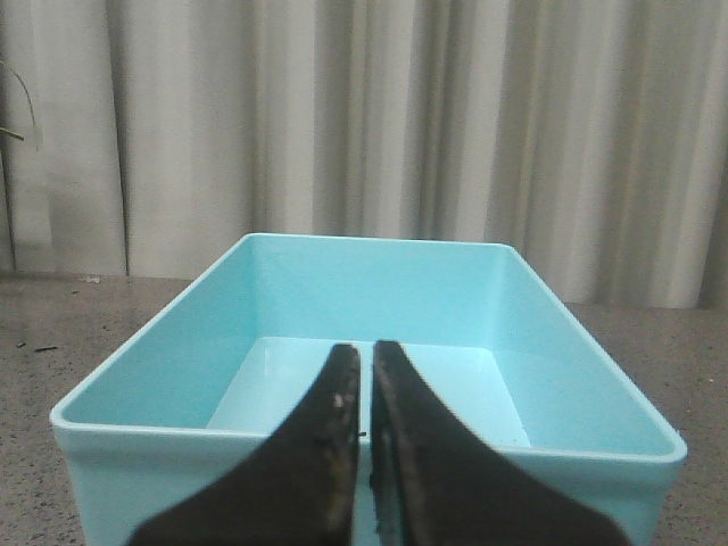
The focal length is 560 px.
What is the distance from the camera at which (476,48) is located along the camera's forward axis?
2.060ft

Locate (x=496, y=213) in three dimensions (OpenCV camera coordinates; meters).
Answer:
(0.157, -0.044, 0.667)

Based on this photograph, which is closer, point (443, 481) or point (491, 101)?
point (443, 481)

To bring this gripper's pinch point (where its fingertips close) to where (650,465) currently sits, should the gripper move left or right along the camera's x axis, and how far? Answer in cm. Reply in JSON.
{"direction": "right", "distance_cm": 10.1}

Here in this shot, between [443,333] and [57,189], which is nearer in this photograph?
[443,333]

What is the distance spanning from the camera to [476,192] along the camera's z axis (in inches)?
25.88

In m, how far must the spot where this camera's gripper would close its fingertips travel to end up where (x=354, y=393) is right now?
0.029

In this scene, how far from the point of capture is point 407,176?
0.652m

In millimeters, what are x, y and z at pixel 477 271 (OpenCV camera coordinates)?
(100, 19, 499)

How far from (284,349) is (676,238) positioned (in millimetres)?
476

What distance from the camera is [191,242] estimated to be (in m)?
0.671

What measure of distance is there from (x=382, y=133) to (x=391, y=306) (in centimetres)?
23.8

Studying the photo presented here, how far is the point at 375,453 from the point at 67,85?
25.87 inches

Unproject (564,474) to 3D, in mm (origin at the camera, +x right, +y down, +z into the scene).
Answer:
(72, 80, 203)

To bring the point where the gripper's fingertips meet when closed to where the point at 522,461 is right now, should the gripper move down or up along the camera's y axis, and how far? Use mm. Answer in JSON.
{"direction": "down", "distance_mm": 42}

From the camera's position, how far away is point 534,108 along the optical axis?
2.181 ft

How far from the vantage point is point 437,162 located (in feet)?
2.226

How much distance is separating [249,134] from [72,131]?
0.196m

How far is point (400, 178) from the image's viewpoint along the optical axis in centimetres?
65.1

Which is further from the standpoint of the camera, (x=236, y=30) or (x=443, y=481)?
(x=236, y=30)

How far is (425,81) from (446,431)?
605mm

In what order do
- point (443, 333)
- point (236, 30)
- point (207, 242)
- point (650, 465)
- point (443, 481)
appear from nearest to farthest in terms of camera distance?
point (443, 481), point (650, 465), point (443, 333), point (236, 30), point (207, 242)

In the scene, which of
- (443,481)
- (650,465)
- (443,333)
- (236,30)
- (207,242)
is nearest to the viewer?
(443,481)

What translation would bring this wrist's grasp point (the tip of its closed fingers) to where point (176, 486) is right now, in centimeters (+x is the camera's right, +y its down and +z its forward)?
(-7.1, 5.6, 9.8)

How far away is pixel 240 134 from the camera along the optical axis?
65.1cm

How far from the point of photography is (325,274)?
1.653ft

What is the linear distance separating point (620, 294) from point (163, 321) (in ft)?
1.888
